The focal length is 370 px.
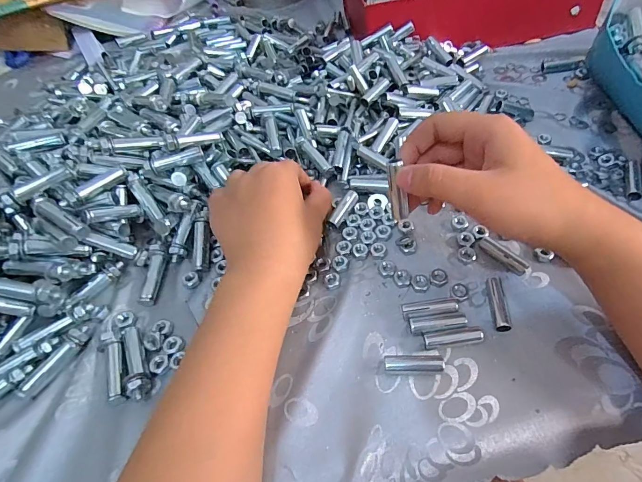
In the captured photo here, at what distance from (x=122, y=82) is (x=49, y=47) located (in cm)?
25.2

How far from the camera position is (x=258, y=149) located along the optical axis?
1.218ft

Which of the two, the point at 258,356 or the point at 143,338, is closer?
the point at 258,356

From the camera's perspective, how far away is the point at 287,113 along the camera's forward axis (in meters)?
0.382

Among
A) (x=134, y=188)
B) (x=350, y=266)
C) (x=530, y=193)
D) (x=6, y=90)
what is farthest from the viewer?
(x=6, y=90)

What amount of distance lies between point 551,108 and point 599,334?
0.250m

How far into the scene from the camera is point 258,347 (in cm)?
22.8

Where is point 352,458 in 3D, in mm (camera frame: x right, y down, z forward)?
(19, 128, 218)

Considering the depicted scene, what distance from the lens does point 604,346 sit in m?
0.227

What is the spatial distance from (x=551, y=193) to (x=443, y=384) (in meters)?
0.135

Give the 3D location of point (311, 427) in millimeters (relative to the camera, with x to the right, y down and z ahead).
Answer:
(-5, 115, 233)

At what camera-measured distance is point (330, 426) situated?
0.231 m

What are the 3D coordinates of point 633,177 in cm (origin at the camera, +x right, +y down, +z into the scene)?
(26.9, -5.5, 29.2)

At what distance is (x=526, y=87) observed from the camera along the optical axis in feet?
1.286

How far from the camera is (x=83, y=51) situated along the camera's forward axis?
578 millimetres

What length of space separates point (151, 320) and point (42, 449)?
0.097 metres

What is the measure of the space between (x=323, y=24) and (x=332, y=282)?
40.8cm

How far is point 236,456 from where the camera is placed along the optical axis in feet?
0.665

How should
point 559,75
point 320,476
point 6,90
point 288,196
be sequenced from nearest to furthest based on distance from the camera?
point 320,476, point 288,196, point 559,75, point 6,90

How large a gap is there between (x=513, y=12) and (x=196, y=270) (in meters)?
0.469

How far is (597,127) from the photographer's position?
0.342 metres

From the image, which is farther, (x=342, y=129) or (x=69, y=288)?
(x=342, y=129)
